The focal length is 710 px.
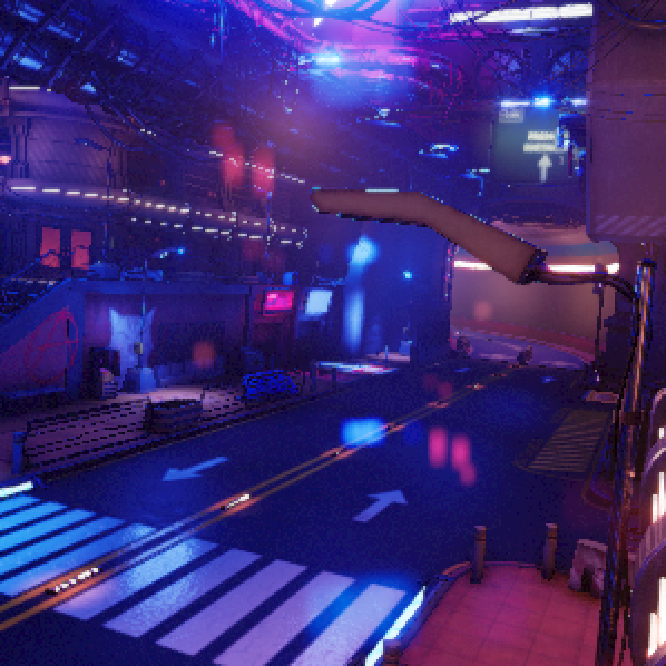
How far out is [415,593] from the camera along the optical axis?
43.7 feet

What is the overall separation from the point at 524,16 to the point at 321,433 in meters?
37.8

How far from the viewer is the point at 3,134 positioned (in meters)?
36.7

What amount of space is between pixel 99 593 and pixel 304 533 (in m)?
4.84

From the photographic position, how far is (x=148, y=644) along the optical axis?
11027mm

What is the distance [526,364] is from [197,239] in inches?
1026

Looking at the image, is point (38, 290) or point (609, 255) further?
point (609, 255)

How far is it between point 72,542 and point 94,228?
2520 cm

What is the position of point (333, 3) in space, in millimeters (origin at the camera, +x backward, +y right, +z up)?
(-53888, 124, 24986)

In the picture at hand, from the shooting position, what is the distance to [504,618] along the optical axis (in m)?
12.1

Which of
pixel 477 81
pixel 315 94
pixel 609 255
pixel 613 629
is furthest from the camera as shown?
pixel 609 255

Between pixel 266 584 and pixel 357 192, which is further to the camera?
pixel 266 584

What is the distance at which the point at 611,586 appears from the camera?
3587mm

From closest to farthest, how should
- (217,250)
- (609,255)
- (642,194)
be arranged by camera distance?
(642,194) < (217,250) < (609,255)

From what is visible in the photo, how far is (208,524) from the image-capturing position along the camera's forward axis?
53.2 ft

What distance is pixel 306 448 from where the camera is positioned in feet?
77.5

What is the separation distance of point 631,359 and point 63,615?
11.1 metres

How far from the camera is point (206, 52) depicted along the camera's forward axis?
22134 mm

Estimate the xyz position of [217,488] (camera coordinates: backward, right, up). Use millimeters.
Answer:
(-18813, -2982, -4068)

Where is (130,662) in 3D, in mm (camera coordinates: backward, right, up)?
(-10517, -2916, -4782)

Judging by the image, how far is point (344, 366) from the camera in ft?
148

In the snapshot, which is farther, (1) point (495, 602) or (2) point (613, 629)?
(1) point (495, 602)

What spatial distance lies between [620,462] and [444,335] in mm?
50472
